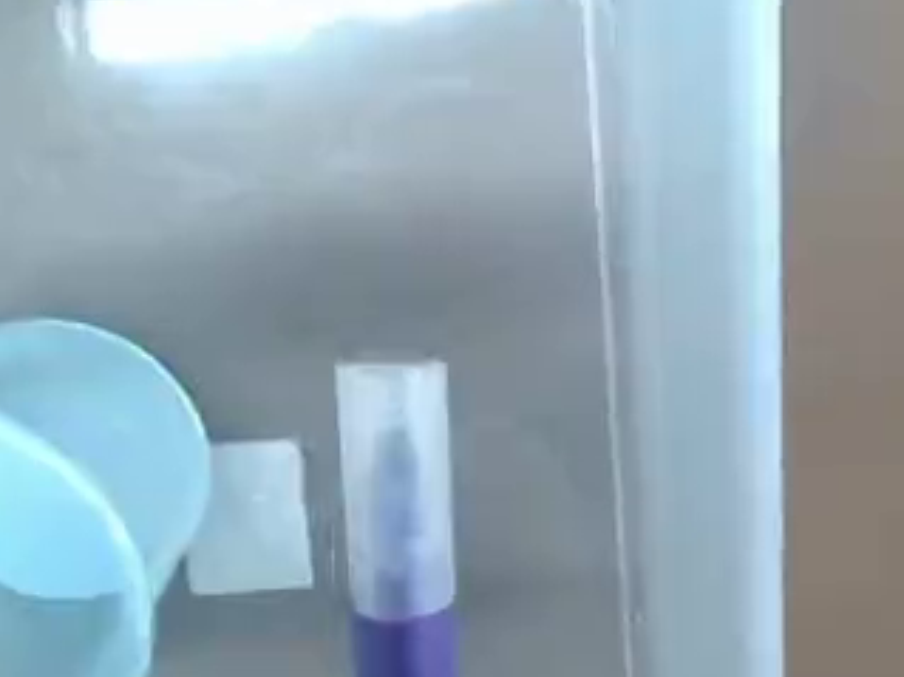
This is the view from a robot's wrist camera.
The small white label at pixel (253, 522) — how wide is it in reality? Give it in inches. 1.1 inches.
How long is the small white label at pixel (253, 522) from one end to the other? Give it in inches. 1.8 inches.
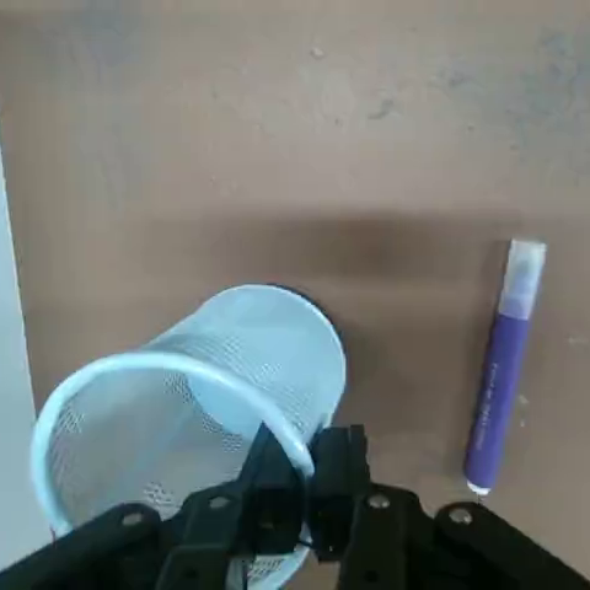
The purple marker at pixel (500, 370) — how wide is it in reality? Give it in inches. 0.7 inches.
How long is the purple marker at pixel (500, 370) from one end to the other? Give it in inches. 5.2 inches.
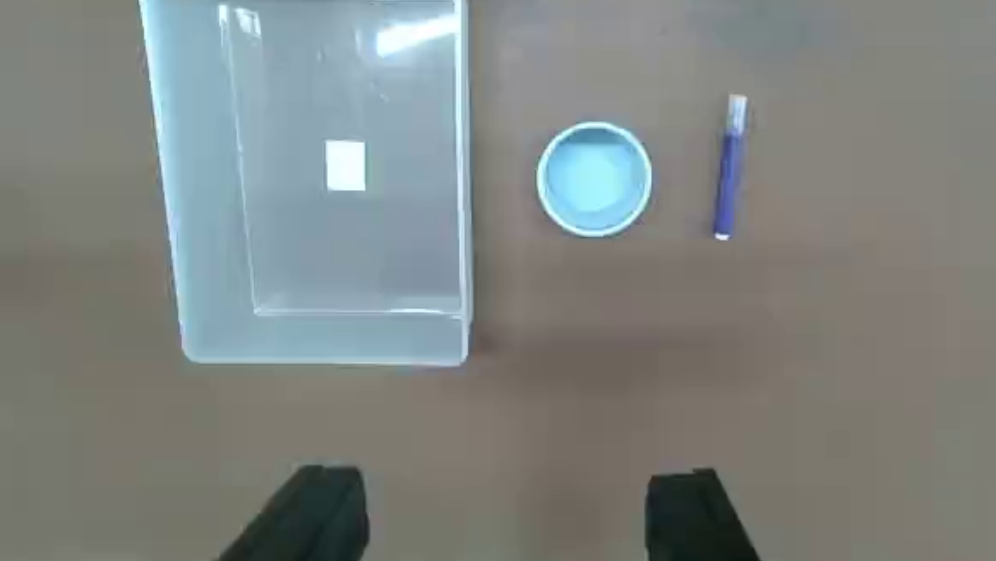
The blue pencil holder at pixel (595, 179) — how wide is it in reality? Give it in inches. 4.0 inches.
